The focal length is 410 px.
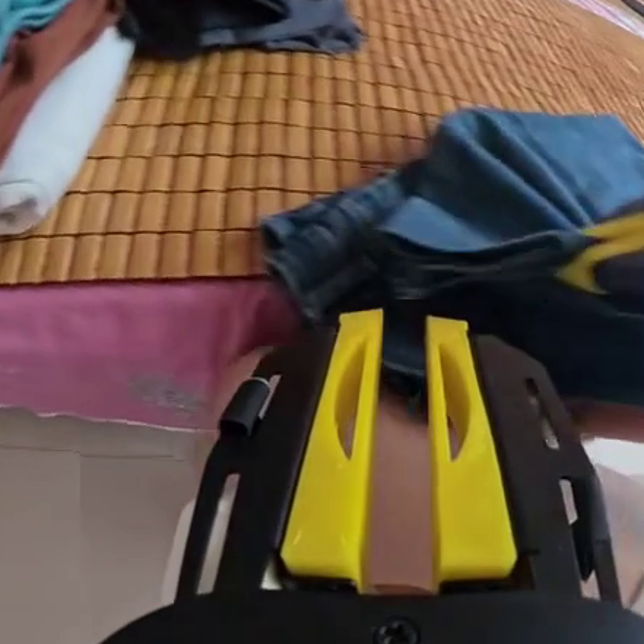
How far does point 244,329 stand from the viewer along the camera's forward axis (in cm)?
35.6

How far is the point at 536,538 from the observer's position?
0.059 m

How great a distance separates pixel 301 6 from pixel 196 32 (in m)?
0.144

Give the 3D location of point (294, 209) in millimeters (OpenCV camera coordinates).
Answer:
(-27, -103, 374)

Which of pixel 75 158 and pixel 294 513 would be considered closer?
pixel 294 513

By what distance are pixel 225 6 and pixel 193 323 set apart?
1.135 feet

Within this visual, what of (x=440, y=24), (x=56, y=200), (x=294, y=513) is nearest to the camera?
(x=294, y=513)

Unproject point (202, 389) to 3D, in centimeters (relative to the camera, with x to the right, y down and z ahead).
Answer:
(-12.5, 6.8, 42.0)

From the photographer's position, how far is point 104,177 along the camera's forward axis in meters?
0.367

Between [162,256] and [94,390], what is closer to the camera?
[162,256]

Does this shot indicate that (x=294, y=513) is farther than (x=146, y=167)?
No

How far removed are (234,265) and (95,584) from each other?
2.662 ft

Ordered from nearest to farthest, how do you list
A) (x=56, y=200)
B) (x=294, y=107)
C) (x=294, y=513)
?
1. (x=294, y=513)
2. (x=56, y=200)
3. (x=294, y=107)

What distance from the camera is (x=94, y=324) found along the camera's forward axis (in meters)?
0.345

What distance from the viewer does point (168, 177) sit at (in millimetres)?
376

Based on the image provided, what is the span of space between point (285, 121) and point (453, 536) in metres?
0.439

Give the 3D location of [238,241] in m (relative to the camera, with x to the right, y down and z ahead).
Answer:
(-0.074, -0.069, 0.357)

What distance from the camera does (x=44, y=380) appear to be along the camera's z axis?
0.435m

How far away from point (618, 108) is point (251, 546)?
90.7 cm

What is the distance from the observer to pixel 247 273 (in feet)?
1.140

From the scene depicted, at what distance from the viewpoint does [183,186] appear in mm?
374

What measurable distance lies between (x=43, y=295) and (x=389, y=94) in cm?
43.5

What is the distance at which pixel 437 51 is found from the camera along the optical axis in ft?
1.731
